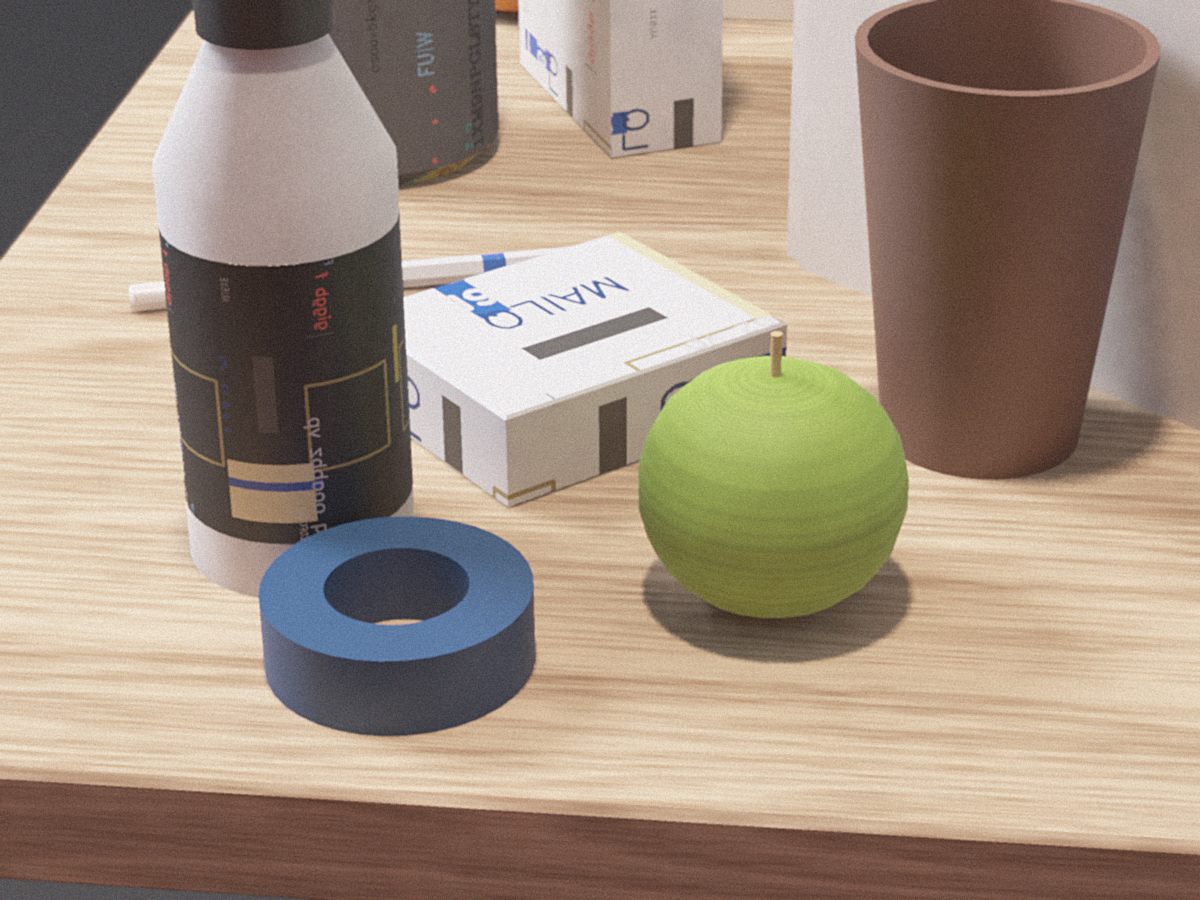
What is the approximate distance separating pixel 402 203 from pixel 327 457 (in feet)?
0.76

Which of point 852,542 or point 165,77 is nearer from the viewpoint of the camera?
point 852,542

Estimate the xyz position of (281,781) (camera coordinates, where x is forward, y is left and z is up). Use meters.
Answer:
(0.533, 0.066, -0.068)

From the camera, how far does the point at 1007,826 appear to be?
518 millimetres

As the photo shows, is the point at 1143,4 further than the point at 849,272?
No

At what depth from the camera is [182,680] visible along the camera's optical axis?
0.57 metres

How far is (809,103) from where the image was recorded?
28.62 inches

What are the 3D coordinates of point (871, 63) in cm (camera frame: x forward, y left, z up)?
(60.1, -6.3, 9.0)

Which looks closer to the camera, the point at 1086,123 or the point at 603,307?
the point at 1086,123

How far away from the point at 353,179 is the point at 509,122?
30.6 cm

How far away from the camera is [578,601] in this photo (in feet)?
1.95

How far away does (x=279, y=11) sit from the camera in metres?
0.54

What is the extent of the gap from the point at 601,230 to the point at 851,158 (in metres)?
0.09

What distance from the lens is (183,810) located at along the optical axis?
537mm

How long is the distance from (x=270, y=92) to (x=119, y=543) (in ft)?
0.42

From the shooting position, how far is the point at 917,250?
0.61 metres

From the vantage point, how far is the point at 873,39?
0.62 meters
